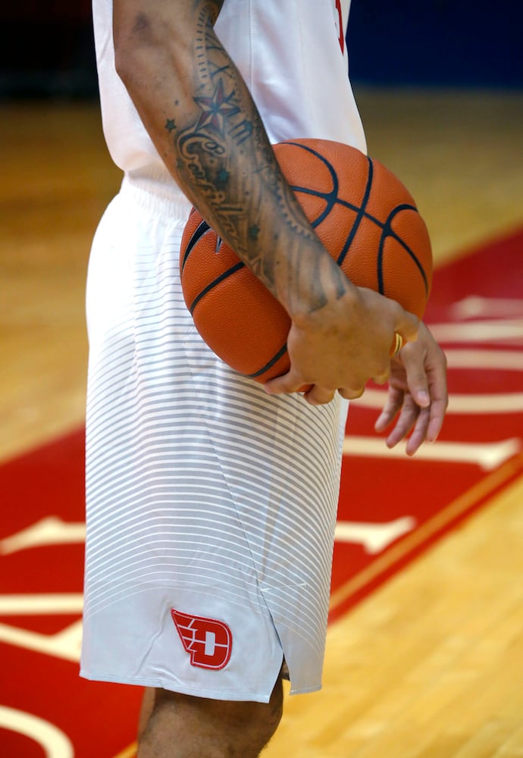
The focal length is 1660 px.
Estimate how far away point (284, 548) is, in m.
1.64
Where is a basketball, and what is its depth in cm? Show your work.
Pixel: (343, 230)
Opposite edges: (195, 326), (407, 192)
Span in the image = √((407 - 195)² + (326 - 192)²) = 251 px
True span ≈ 23.6 cm
Distance = focal length · true span / span in the image = 1660 · 23.6 / 251 = 156.1 cm
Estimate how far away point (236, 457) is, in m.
1.62
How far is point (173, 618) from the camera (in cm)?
162.2
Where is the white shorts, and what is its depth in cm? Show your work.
Pixel: (195, 486)
Opposite edges: (126, 179), (240, 698)
Span in the image = √((240 - 126)² + (698 - 179)²) = 531 px
True span ≈ 52.6 cm
Distance = focal length · true span / span in the image = 1660 · 52.6 / 531 = 164.4 cm
